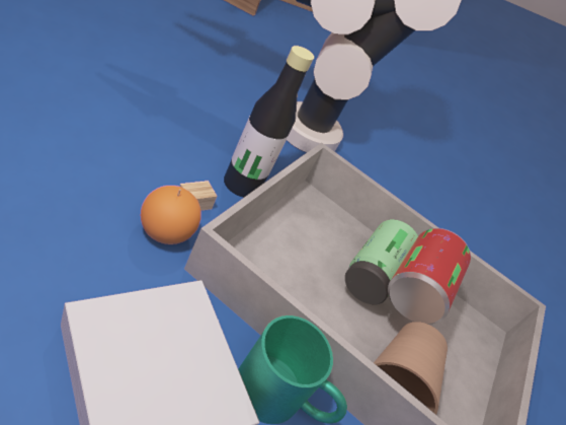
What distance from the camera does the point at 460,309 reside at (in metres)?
0.742

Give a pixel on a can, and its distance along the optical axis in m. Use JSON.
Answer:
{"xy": [429, 276], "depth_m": 0.569}

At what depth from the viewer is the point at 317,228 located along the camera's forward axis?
74.3 centimetres

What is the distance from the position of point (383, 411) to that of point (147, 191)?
396 millimetres

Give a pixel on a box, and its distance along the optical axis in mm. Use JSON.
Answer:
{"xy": [152, 381], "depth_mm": 453}

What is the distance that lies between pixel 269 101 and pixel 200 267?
228mm

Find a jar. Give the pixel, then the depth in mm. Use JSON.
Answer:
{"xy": [379, 261], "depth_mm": 631}

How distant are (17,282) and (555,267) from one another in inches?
35.17

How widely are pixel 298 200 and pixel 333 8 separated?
0.292m

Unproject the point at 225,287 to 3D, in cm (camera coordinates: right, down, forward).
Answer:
(-6.7, 8.6, 57.6)

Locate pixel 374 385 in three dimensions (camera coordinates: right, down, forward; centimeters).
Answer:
(9.4, 17.7, 52.0)

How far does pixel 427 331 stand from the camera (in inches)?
22.99

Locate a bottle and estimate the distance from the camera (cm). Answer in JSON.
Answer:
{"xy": [267, 127], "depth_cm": 64.6}

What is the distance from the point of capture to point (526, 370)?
60.4cm

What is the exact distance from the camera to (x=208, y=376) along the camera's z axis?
0.477 meters

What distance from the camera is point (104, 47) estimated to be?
0.863 metres

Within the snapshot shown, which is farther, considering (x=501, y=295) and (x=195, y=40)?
(x=195, y=40)

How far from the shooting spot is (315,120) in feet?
2.815

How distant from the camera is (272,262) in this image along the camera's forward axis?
26.05 inches
